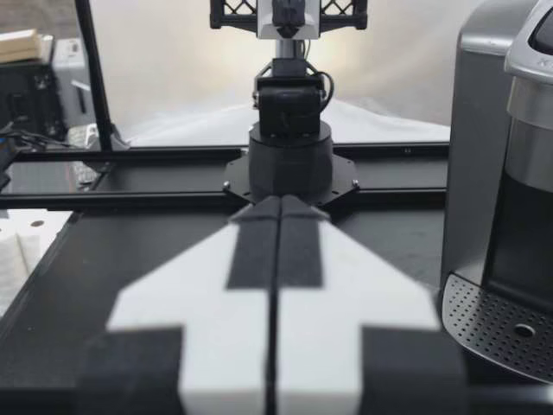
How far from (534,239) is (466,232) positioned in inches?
2.52

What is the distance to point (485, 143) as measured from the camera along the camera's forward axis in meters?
0.50

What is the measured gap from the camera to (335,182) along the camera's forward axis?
0.80 metres

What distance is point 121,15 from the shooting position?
3.157 ft

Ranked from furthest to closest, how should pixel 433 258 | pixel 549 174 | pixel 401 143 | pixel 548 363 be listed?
pixel 401 143 → pixel 433 258 → pixel 548 363 → pixel 549 174

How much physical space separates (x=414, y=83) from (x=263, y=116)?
445mm

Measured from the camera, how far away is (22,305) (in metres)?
0.62

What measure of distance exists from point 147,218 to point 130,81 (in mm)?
349

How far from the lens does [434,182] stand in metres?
0.84

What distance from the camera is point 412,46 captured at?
1019mm

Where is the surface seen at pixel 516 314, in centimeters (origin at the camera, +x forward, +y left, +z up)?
(54.3, -23.9, -9.7)

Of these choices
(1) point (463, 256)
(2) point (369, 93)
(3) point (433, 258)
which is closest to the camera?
(1) point (463, 256)

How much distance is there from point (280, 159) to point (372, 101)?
431 millimetres

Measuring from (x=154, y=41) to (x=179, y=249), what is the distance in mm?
462

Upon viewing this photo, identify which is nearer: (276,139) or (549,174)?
(549,174)

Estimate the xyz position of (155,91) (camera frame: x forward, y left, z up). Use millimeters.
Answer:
(1041, 222, 236)

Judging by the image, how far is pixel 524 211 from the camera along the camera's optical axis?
1.698 feet

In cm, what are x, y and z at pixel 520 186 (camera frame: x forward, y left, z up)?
(50.6, -22.7, 2.7)

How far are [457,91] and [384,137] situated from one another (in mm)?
493

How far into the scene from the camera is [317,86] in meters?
0.71

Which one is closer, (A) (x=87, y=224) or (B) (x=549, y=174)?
(B) (x=549, y=174)

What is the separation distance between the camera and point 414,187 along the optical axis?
0.81 metres

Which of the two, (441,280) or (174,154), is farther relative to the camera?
(174,154)
